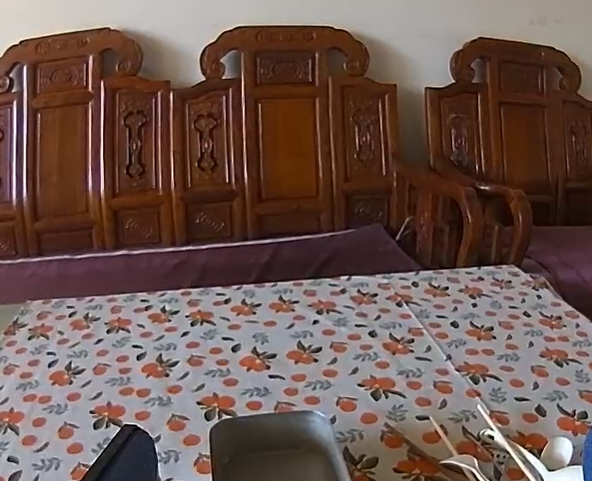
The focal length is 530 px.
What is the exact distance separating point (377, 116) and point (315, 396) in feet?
3.851

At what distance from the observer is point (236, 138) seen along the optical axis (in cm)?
158.3

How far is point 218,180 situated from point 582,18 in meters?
1.470

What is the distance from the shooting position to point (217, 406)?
61.9 centimetres

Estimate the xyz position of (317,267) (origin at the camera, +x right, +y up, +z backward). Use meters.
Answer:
(0.053, -0.070, -1.349)

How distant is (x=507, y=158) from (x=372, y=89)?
51.8cm

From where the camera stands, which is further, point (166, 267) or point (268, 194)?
point (268, 194)

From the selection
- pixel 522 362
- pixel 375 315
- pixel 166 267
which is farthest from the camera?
pixel 166 267

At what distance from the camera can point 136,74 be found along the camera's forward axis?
153.8 centimetres

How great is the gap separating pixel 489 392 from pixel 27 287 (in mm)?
1169

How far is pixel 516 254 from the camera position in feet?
3.726

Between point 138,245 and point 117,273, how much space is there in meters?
0.232

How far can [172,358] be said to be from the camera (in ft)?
2.404

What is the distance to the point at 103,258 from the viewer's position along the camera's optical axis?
4.778 feet

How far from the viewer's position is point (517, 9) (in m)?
1.647

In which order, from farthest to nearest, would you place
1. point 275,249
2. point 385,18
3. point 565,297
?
point 385,18
point 275,249
point 565,297

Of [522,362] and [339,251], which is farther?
[339,251]

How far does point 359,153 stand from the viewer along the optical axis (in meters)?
1.631

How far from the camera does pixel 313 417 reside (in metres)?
0.520

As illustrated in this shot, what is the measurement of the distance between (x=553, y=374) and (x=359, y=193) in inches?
41.39

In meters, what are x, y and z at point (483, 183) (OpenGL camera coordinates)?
(0.473, 0.151, -1.281)

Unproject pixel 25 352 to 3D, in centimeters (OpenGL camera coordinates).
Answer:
(-43.1, -16.6, -74.1)
